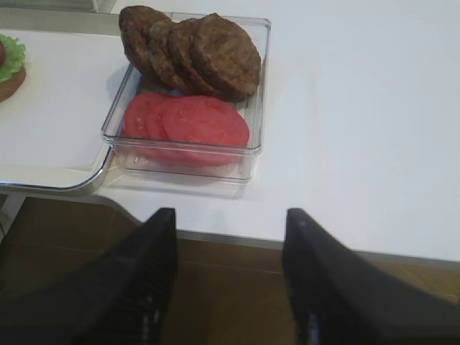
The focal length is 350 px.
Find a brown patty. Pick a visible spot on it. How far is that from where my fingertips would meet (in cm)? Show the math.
Where the fingertips would meet: pixel (231, 258), depth ≈ 11.9 cm
Brown patty: pixel (224, 54), depth ≈ 35.2 cm
Ahead = object depth - fingertip depth = 35.2 - 11.9 = 23.3 cm
Right of the fingertips ≈ -0.7 cm
Down from the fingertips ≈ -14.1 cm
Distance = √(ahead² + right² + down²) = √(23.3² + (-0.7)² + (-14.1)²) = 27.2 cm
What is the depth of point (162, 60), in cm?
32.9
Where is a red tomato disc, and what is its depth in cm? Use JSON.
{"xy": [194, 118], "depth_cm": 31.8}
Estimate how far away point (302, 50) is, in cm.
42.9
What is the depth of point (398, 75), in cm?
40.2
